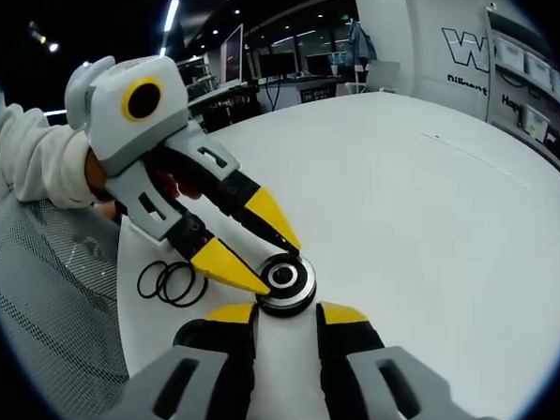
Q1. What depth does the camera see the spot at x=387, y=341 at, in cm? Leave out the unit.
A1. 9.0

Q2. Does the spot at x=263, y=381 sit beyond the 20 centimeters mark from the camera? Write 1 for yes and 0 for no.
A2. 0

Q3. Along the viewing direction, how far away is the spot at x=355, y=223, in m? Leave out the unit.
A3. 0.173

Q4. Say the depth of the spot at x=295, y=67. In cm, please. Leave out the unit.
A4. 226.9

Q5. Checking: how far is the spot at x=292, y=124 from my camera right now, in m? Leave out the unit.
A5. 0.451

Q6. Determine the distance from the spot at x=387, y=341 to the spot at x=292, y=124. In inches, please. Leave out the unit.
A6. 18.3

